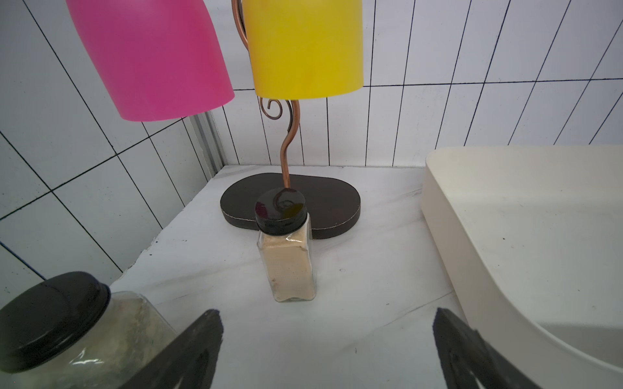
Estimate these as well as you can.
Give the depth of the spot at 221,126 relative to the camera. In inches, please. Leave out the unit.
18.0
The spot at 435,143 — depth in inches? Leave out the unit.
16.6
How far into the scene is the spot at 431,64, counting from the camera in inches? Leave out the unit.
14.0
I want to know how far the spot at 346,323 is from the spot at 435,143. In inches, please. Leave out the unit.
14.1
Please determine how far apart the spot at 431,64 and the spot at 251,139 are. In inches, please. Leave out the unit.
14.0
